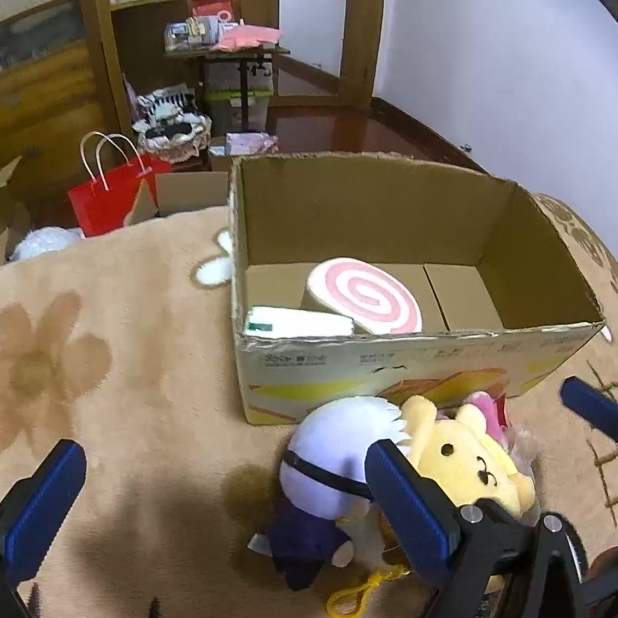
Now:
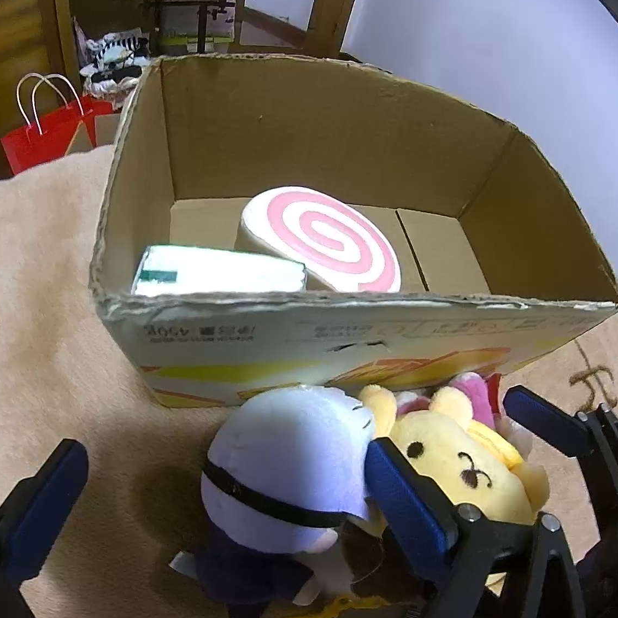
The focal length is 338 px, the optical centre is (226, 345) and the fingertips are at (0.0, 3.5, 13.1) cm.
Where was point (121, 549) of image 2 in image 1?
[210, 533]
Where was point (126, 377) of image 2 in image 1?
[219, 400]
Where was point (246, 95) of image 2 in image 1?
[304, 186]
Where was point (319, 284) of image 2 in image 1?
[362, 330]
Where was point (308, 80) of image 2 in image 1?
[350, 171]
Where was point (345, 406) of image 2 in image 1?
[383, 412]
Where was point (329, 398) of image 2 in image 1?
[372, 402]
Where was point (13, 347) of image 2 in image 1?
[125, 376]
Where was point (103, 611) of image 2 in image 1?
[189, 585]
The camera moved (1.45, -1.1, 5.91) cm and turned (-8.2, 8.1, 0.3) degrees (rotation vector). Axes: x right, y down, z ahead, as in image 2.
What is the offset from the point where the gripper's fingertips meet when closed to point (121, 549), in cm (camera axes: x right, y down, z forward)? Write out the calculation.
In image 1: (210, 533)
Lens distortion: too large to triangulate
Estimated depth: about 13.4 cm
Right of the camera: about -5.0 cm
Down from the camera: about 9.7 cm
From the fingertips = (right, down, depth) - fingertips = (-5.0, 9.7, 13.4) - (0.0, 3.5, 13.1) = (-5.0, 6.2, 0.3) cm
Between the fingers? no
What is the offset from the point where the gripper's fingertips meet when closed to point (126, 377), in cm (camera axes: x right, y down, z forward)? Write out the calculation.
In image 1: (219, 400)
Lens distortion: too large to triangulate
Estimated depth: about 16.7 cm
Right of the camera: about -5.1 cm
Down from the camera: about 1.6 cm
From the fingertips = (right, down, depth) - fingertips = (-5.1, 1.6, 16.7) - (0.0, 3.5, 13.1) = (-5.1, -1.9, 3.6) cm
Between the fingers? no
